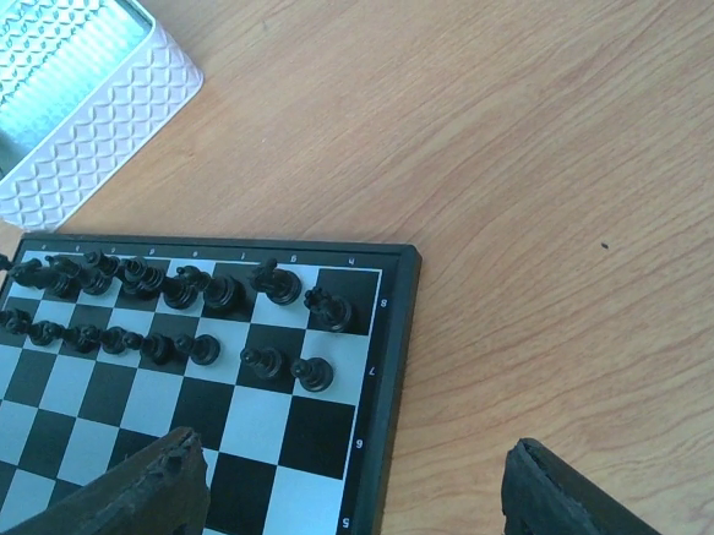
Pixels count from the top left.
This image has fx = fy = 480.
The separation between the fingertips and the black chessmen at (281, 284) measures 14.1 cm.
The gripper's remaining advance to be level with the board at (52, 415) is 13.1 cm.
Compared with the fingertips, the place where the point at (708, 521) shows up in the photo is lower.
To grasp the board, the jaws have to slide left.
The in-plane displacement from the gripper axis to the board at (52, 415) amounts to 17.2 cm to the left and 11.2 cm down.
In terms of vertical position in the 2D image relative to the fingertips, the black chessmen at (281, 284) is further up.
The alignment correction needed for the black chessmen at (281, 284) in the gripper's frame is 3.7 cm to the left and 2.9 cm down.
